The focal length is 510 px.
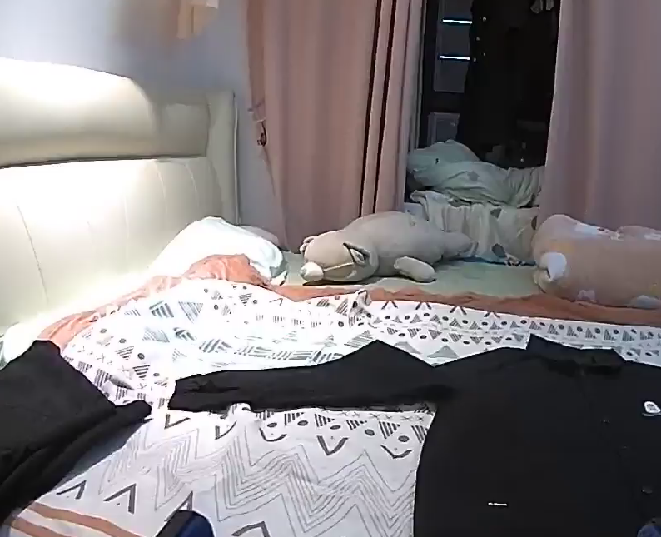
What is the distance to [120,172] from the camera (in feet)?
4.31

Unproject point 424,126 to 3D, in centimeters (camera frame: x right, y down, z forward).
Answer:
(46.4, -76.2, 260.4)

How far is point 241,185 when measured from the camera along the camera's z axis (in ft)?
6.60

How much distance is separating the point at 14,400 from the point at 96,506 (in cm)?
26.5

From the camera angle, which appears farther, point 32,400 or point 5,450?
point 32,400

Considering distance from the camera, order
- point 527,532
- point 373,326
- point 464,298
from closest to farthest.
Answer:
1. point 527,532
2. point 373,326
3. point 464,298

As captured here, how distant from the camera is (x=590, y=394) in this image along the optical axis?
2.251ft

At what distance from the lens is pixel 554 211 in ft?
5.74

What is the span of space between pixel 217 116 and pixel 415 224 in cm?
86.4

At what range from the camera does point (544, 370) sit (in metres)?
0.78

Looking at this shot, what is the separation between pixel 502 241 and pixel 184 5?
1.46 meters

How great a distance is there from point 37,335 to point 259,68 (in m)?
1.44

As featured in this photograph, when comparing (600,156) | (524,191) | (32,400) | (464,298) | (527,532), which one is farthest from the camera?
(524,191)

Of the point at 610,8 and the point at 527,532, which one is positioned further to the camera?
the point at 610,8

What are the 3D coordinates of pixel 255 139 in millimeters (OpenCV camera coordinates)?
(-306, -516, 1981)

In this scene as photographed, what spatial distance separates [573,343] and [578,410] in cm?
37.3

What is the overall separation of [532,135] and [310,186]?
1.03m

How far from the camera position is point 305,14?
184.0cm

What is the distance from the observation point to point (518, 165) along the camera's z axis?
2.18 m

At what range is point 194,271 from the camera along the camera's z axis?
1.38 meters

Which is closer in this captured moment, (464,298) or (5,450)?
(5,450)

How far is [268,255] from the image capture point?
158.9 centimetres

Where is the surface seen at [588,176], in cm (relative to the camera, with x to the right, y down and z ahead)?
(91.1, -37.2, 168.1)
